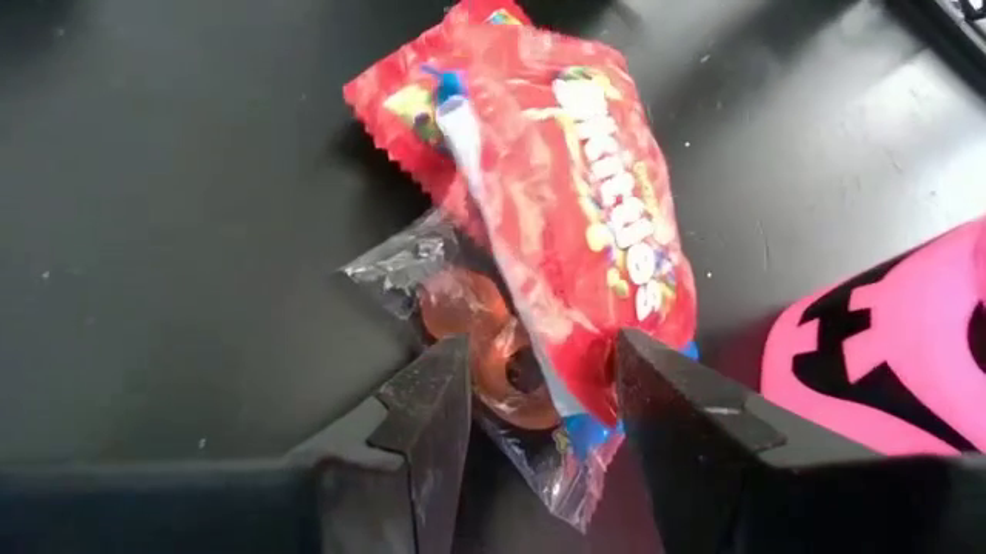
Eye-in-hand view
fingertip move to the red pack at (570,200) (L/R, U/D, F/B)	right by 7 mm; up by 32 mm; forward by 12 mm
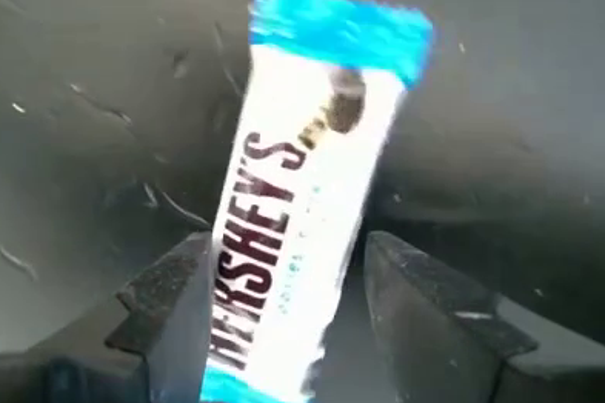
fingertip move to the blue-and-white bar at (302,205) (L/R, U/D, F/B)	right by 0 mm; up by 14 mm; back by 5 mm
